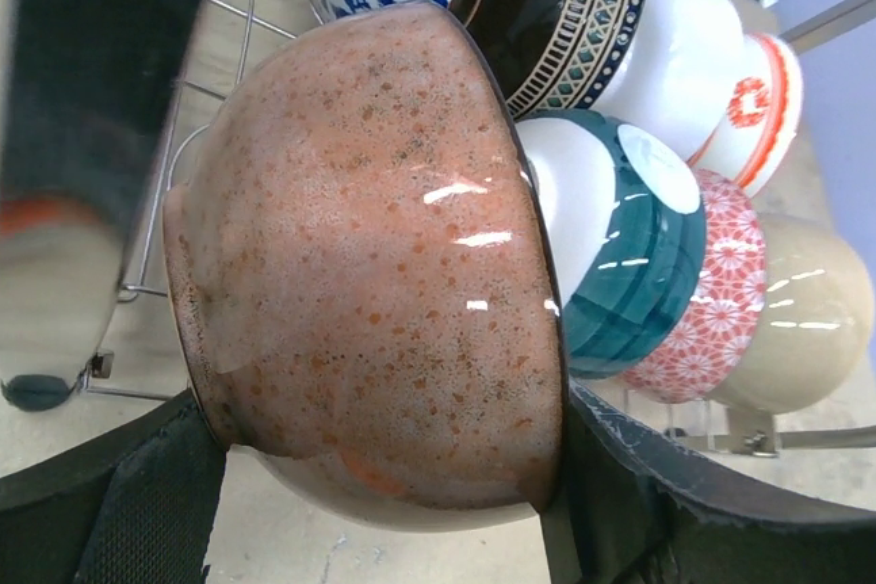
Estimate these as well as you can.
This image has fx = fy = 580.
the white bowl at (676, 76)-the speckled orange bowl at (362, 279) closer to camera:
speckled orange bowl
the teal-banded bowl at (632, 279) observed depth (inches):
7.9
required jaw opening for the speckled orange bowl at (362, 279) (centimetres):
6.8
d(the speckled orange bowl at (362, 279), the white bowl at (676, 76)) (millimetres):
255
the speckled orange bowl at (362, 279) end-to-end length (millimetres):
97
